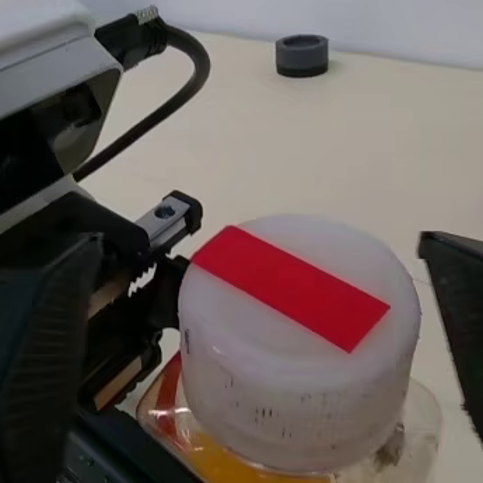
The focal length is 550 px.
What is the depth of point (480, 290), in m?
0.082
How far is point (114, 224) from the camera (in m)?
0.162
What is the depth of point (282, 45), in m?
0.663
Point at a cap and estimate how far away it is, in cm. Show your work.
Location: (296, 315)
Endpoints: (299, 216), (299, 472)
Span in pixels = 472 - 216 = 256 px
Actual span ≈ 5.1 cm
Depth = focal length × actual span / span in pixels = 550 × 5.1 / 256 = 11.0 cm
